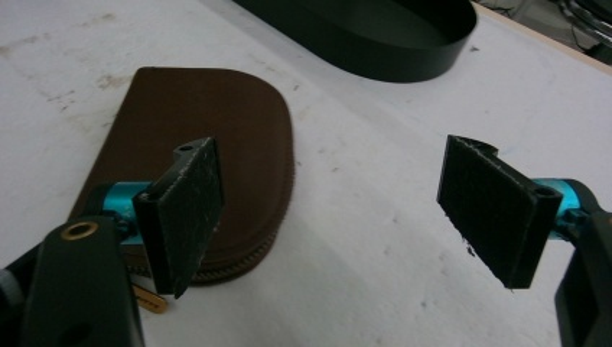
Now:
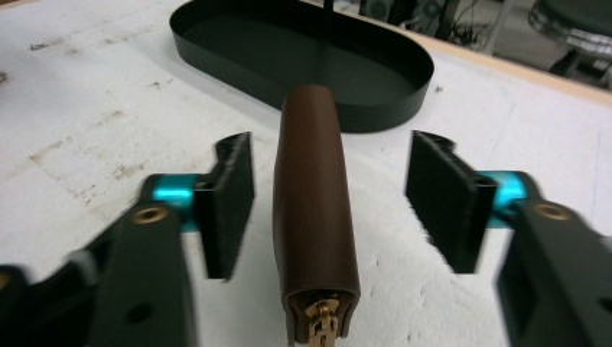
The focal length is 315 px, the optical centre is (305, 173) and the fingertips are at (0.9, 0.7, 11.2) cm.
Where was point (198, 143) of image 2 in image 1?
[201, 63]
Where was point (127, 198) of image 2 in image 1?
[112, 111]
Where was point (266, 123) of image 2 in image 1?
[281, 54]
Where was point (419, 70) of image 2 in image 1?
[456, 23]
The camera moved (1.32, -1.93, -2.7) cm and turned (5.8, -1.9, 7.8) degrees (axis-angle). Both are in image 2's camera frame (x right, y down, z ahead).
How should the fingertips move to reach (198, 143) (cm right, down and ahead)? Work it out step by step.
Same point in image 1: (201, 63)
Lens distortion: small
Without the rotation = (201, 63) rotated by (-5.8, 1.9, -7.8) degrees = (204, 112)
Disparity in y = 112 − 143 = -31 px
Pixels from centre = 112 − 173 = -61 px
Depth = (focal length × move down − pixels from centre × move ahead) ÷ disparity = (315 × (-1.93) − (-61) × (-2.7)) ÷ (-31) = (-607.95 − 164.7) ÷ (-31) = -772.65 ÷ (-31) = 24.9 cm
Right of the camera = (x − centre x) × depth ÷ focal length = (198 − 305) × 24.9 ÷ 315 = -8.5 cm
Down from the camera = (y − centre y) × depth ÷ focal length = (143 − 173) × 24.9 ÷ 315 = -2.4 cm
Offset = (right, down, depth) − fingertips = (-8.5, -2.4, 24.9) − (0.9, 0.7, 11.2) = (-9.4, -3.1, 13.7) cm
Between the fingers? no
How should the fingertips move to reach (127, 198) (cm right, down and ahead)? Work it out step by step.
Same point in image 1: (112, 111)
Lens distortion: small
Without the rotation = (112, 111) rotated by (-5.8, 1.9, -7.8) degrees = (124, 169)
Disparity in y = 169 − 198 = -29 px
Pixels from centre = 169 − 173 = -4 px
Depth = (focal length × move down − pixels from centre × move ahead) ÷ disparity = (315 × (-1.93) − (-4) × (-2.7)) ÷ (-29) = (-607.95 − 10.8) ÷ (-29) = -618.75 ÷ (-29) = 21.3 cm
Right of the camera = (x − centre x) × depth ÷ focal length = (127 − 305) × 21.3 ÷ 315 = -12.0 cm
Down from the camera = (y − centre y) × depth ÷ focal length = (198 − 173) × 21.3 ÷ 315 = 1.7 cm
Offset = (right, down, depth) − fingertips = (-12.0, 1.7, 21.3) − (0.9, 0.7, 11.2) = (-12.9, 1.0, 10.1) cm
Between the fingers? no
